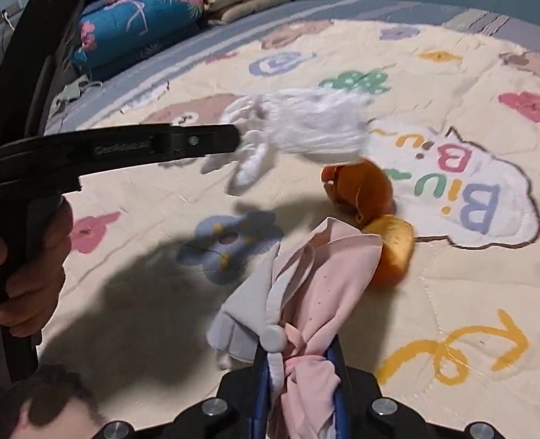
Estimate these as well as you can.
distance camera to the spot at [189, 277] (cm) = 22.5
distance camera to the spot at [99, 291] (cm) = 23.8
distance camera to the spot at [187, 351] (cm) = 17.9
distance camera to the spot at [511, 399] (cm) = 10.4
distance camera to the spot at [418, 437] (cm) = 5.6
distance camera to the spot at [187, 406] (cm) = 15.2
